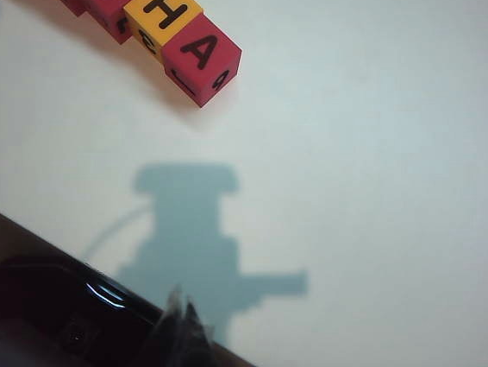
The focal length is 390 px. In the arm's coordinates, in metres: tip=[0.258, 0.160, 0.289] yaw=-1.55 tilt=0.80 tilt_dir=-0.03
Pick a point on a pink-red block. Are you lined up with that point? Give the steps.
Pink-red block: pixel (200, 56)
Going straight down, the gripper lands at: (197, 272)
Offset right in the image ~ -0.003 m
Offset up in the image ~ 0.179 m
Image right, in the arm's axes = (cos(yaw), sin(yaw)) = (cos(-1.55), sin(-1.55)) = (0.021, -1.000)
Image up, in the arm's axes = (-sin(yaw), cos(yaw)) = (1.000, 0.021)
Move = offset right * image right + offset up * image up = -0.003 * (0.021, -1.000) + 0.179 * (1.000, 0.021) = (0.179, 0.007) m
Goal = tip + move = (0.258, 0.160) + (0.179, 0.007) = (0.437, 0.167) m
Length of the move = sqrt(0.179**2 + 0.007**2) = 0.179 m
Lined up (within 0.02 m)? 0.179 >= 0.02, so no
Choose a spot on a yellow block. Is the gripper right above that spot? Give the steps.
Yellow block: pixel (158, 13)
Going straight down, the gripper lands at: (197, 272)
Offset right in the image ~ -0.040 m
Offset up in the image ~ 0.218 m
Image right, in the arm's axes = (cos(yaw), sin(yaw)) = (cos(-1.55), sin(-1.55)) = (0.021, -1.000)
Image up, in the arm's axes = (-sin(yaw), cos(yaw)) = (1.000, 0.021)
Move = offset right * image right + offset up * image up = -0.040 * (0.021, -1.000) + 0.218 * (1.000, 0.021) = (0.217, 0.045) m
Goal = tip + move = (0.258, 0.160) + (0.217, 0.045) = (0.475, 0.205) m
Length of the move = sqrt(0.217**2 + 0.045**2) = 0.222 m
Lined up (within 0.02 m)? 0.222 >= 0.02, so no
